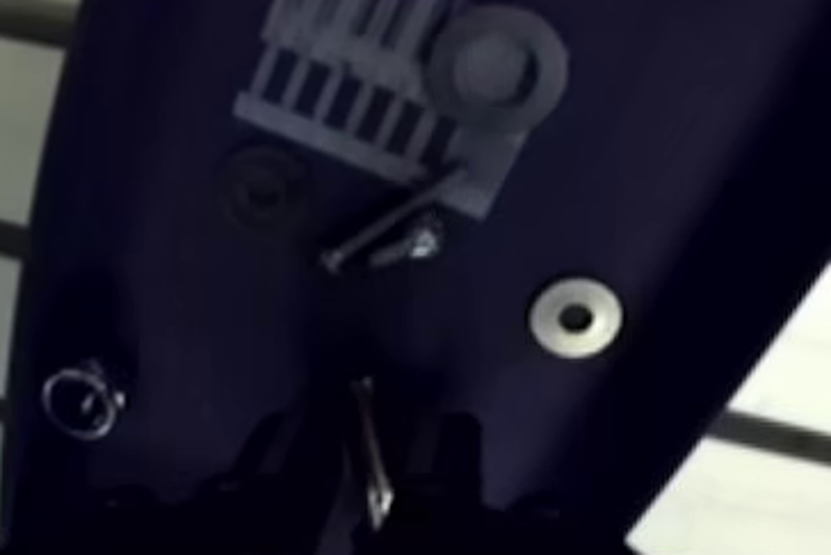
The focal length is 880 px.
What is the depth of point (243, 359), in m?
0.175
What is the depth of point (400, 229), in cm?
15.6
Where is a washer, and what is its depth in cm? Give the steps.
Position in the image: (576, 309)
Opposite edges: (530, 318), (622, 318)
Size in pixels = 622 - 530 = 92 px
Actual size ≈ 1.8 cm
Distance from the camera = focal length · actual size / size in pixels = 880 · 1.8 / 92 = 17.2 cm
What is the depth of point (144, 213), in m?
0.156
